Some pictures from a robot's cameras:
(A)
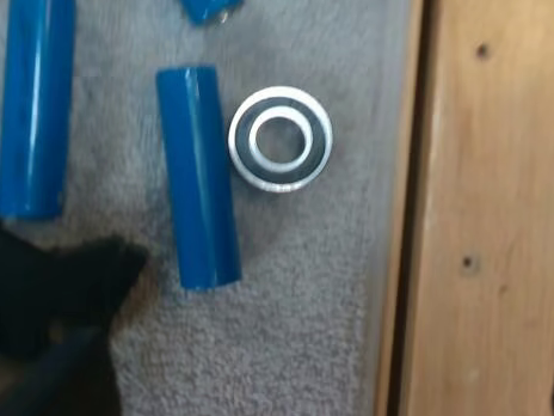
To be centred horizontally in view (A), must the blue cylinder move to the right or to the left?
right
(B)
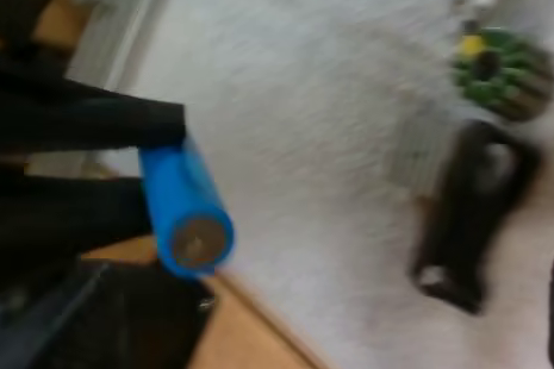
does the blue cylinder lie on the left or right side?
left
